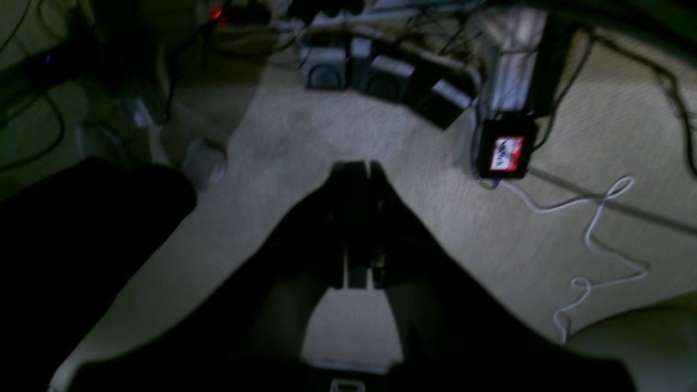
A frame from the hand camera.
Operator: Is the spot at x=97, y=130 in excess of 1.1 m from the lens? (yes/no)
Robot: no
